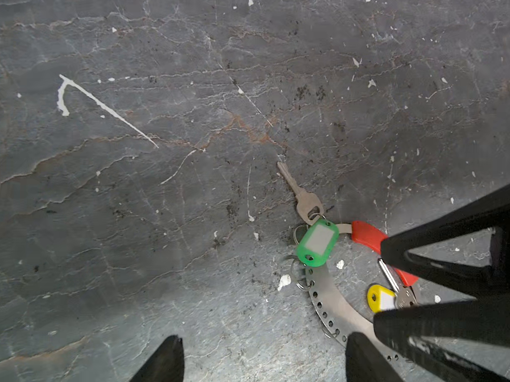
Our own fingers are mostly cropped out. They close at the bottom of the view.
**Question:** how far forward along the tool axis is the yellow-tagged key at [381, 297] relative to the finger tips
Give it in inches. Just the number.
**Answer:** 4.4

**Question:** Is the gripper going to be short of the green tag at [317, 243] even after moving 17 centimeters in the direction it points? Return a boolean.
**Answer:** false

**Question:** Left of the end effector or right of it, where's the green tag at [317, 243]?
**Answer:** right

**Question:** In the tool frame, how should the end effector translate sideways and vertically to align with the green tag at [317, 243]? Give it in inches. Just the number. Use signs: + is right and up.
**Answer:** 1.6, -1.4

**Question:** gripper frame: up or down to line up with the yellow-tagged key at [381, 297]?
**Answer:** down

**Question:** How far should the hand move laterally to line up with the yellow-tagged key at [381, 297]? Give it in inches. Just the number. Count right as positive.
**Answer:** 3.9

